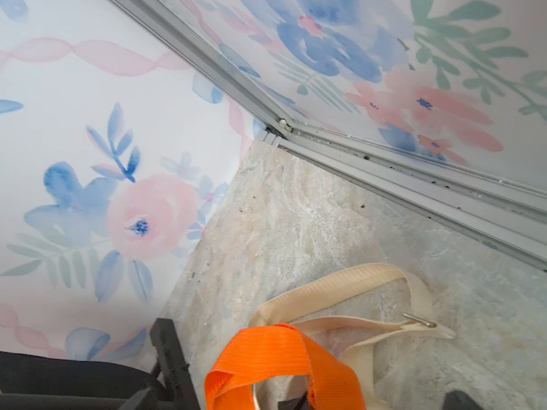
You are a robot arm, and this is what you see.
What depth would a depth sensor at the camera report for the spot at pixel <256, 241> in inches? 17.1 in
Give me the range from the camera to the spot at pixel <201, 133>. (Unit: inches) 20.7 in
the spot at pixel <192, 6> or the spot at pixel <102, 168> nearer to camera the spot at pixel <192, 6>
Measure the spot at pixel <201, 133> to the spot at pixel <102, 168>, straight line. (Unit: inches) 5.8 in
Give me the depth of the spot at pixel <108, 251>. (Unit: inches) 20.3 in
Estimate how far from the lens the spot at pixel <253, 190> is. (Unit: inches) 19.2 in
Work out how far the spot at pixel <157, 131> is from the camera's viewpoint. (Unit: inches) 19.6 in
